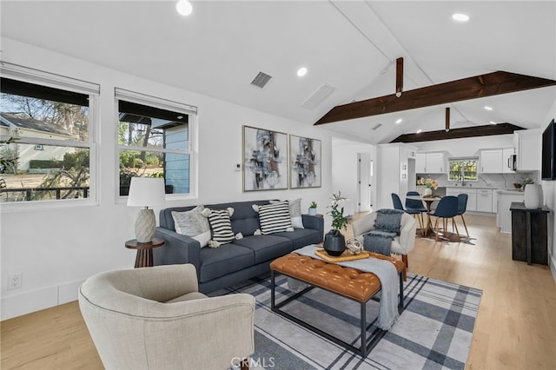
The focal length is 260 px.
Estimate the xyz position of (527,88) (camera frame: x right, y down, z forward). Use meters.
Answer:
(3.08, -1.20, 3.20)

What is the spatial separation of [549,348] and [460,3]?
8.94 feet

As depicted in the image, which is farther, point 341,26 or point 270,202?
point 270,202

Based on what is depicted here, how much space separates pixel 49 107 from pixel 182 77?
4.49 ft

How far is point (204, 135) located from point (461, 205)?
532 cm

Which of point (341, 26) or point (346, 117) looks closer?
point (341, 26)

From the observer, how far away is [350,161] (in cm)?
856

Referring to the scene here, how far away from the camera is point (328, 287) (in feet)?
6.52

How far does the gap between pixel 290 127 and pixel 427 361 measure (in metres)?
4.01

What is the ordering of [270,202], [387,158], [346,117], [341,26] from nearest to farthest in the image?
1. [341,26]
2. [270,202]
3. [346,117]
4. [387,158]

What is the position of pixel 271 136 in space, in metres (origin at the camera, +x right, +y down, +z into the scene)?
(-0.11, -0.85, 4.55)

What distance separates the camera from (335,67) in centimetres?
393

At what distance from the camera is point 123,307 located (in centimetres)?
106

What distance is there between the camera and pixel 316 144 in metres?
5.55

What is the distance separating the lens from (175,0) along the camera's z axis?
231 cm

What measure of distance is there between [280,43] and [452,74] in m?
2.83

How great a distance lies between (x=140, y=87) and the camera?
3004mm

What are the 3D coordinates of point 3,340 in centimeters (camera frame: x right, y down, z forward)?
(-208, 118, 197)

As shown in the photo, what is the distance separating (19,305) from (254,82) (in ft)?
11.5

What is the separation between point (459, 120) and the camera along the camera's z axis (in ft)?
24.7

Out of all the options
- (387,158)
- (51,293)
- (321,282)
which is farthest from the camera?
(387,158)

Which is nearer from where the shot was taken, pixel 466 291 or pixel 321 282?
pixel 321 282

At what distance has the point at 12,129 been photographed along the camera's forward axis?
2336 millimetres
